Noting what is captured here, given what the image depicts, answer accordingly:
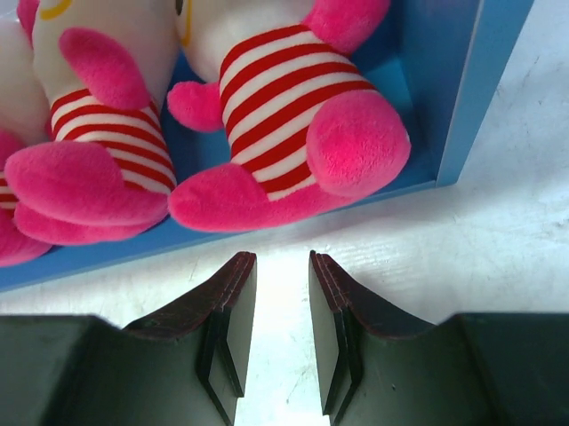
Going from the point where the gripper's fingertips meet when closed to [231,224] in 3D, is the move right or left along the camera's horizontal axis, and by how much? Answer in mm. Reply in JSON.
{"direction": "left", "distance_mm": 22}

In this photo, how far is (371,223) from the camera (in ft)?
0.684

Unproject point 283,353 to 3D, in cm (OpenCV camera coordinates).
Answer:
(0.0, 8.5, 20.8)

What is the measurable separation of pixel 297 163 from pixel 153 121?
0.354 feet

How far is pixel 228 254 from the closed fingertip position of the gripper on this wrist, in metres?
0.092

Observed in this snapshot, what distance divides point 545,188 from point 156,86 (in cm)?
22.3

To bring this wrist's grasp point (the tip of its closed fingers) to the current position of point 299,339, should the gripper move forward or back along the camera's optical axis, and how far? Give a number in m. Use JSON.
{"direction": "forward", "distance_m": 0.058}

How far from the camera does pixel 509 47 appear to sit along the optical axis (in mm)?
84

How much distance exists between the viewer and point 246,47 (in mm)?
162

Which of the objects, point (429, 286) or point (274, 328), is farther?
point (274, 328)

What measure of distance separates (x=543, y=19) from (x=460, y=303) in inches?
6.79

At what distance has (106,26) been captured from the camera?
179mm

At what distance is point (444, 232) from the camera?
0.637ft

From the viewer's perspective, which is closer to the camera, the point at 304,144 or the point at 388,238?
the point at 304,144

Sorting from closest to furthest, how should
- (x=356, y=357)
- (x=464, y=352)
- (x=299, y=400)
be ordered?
(x=464, y=352), (x=356, y=357), (x=299, y=400)

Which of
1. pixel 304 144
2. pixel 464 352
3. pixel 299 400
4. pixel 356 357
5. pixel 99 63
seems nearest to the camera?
pixel 464 352

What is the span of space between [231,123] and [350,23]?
0.229 feet

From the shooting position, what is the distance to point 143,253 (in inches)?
9.57

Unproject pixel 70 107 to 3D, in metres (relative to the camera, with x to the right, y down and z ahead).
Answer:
(-0.116, -0.057, 0.190)

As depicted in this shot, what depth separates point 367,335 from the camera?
0.062 metres

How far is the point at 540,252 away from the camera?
0.580ft

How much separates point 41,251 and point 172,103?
151 millimetres

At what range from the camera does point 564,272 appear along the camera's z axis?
0.172 metres

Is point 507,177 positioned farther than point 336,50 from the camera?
Yes

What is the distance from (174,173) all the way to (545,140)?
0.214 meters

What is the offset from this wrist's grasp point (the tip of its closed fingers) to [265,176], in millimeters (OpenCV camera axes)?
(-5, -35, 12)

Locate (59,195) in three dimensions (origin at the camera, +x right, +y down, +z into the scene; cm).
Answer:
(-10.4, -0.7, 16.1)
